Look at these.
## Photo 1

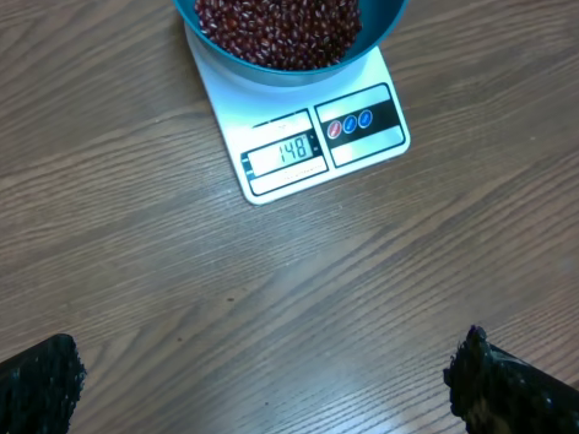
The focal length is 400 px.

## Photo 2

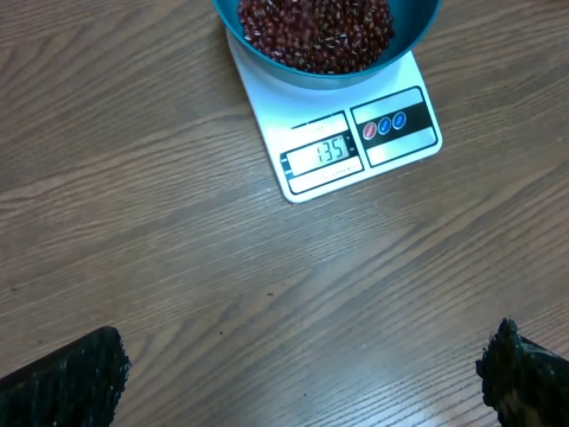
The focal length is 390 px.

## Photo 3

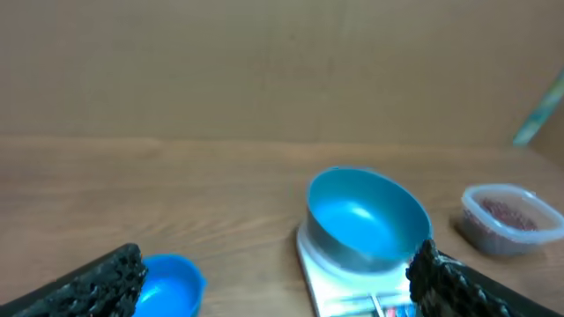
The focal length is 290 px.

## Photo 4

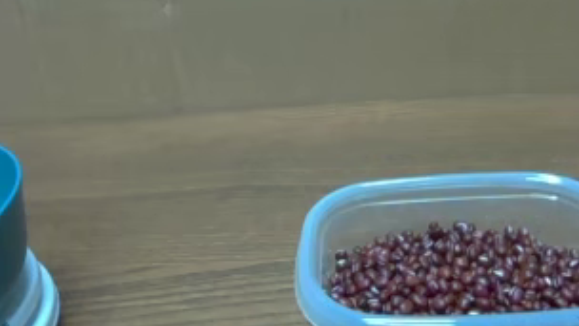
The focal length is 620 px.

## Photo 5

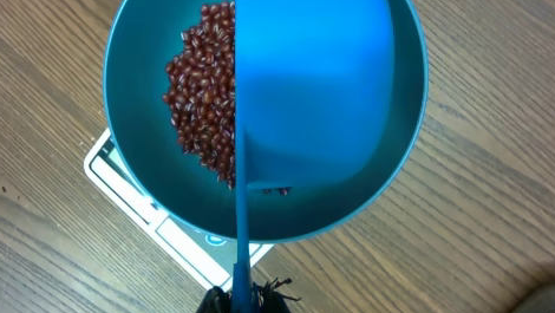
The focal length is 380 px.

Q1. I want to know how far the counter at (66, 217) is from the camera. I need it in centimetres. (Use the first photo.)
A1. about 32.5 cm

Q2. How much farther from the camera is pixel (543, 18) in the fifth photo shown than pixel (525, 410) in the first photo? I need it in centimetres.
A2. 21.2 cm

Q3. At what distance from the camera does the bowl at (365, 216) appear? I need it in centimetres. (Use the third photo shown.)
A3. about 45.6 cm

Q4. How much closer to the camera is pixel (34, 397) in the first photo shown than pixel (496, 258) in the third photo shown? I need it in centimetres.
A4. 40.5 cm

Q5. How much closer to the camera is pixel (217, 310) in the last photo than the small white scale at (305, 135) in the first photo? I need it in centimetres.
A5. 25.8 cm

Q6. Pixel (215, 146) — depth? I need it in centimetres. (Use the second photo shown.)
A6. about 35.3 cm

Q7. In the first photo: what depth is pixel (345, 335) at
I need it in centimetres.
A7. about 34.3 cm

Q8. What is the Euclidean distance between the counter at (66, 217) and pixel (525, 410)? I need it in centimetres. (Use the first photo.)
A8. about 34.2 cm

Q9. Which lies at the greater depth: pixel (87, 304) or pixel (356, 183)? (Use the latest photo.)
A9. pixel (87, 304)

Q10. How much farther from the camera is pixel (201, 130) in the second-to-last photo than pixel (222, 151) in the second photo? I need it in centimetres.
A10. 25.9 cm

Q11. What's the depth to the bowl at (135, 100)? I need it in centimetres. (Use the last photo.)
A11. about 22.1 cm

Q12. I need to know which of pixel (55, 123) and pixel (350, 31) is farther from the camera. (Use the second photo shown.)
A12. pixel (55, 123)

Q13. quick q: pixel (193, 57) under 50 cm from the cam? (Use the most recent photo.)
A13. yes

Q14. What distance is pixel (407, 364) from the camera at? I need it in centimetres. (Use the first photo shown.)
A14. about 34.7 cm

